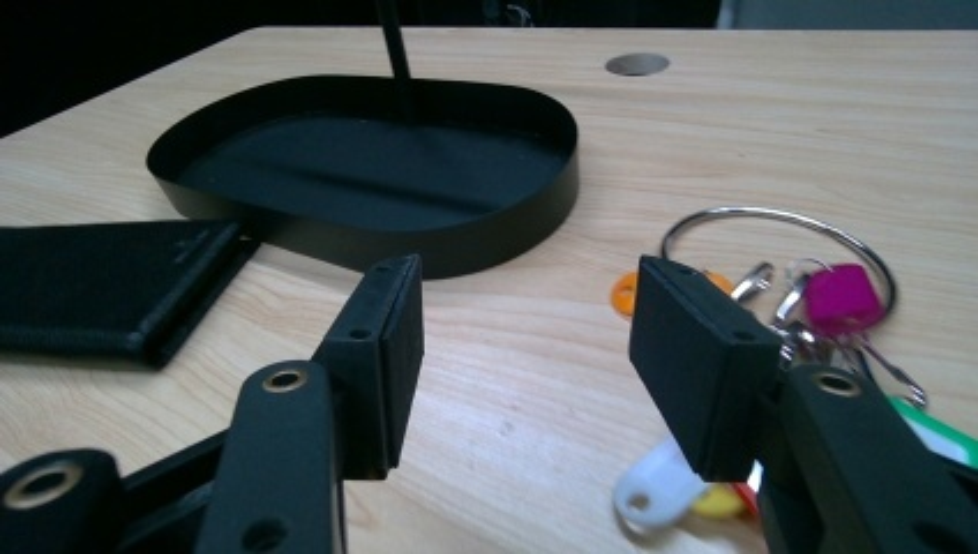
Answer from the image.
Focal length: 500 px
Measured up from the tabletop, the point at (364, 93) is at 2.0 centimetres.
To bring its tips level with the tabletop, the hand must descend 7.5 centimetres.
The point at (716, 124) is 0.0 centimetres above the tabletop.
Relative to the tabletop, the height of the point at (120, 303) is 1.5 centimetres.
